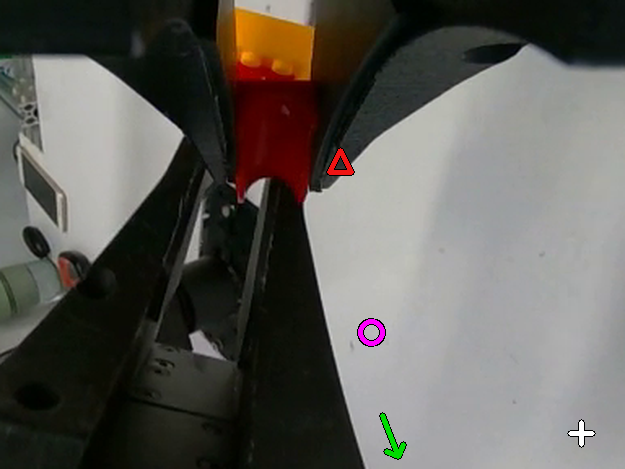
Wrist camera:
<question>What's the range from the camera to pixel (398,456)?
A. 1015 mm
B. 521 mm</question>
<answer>B</answer>
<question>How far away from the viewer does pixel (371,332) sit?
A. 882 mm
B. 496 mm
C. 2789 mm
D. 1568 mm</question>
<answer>B</answer>
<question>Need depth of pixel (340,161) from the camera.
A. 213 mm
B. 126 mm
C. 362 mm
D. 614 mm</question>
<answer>B</answer>
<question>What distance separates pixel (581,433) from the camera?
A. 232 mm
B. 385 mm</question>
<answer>B</answer>
